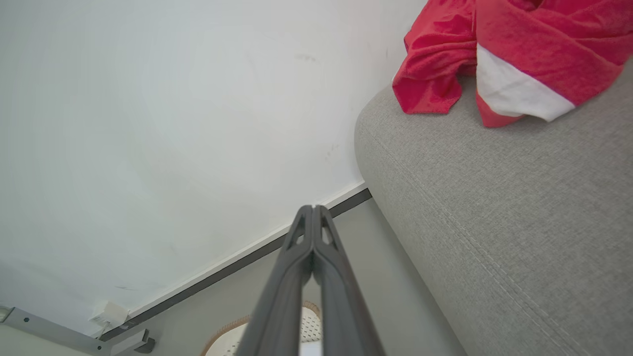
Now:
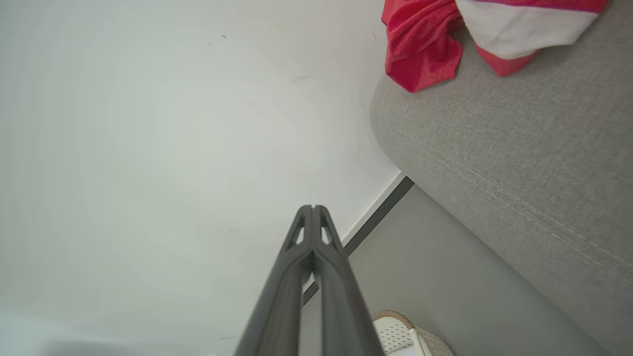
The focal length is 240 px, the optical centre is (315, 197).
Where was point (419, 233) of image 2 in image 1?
[356, 244]
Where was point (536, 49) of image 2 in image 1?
[522, 114]
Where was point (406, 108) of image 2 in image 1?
[395, 124]
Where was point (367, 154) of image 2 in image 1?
[338, 156]
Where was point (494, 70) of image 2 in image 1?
[481, 119]
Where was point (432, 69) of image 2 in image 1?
[431, 99]
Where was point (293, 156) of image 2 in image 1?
[269, 129]
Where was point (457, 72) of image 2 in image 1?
[450, 110]
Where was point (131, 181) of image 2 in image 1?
[81, 80]
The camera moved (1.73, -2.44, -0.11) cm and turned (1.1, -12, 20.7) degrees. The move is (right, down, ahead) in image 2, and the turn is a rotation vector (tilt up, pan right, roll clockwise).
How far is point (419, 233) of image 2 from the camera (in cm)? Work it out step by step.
Match in image 1: (356, 244)
Lens distortion: small
Without the rotation = (356, 244) rotated by (-1.1, 12, -20.7) degrees = (426, 224)
Parallax in y = 224 - 233 = -9 px, too small to triangulate
Depth by eye ~ 62.6 cm
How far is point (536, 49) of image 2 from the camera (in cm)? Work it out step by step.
Match in image 1: (522, 114)
Lens distortion: too large to triangulate
Depth by eye ~ 15.8 cm
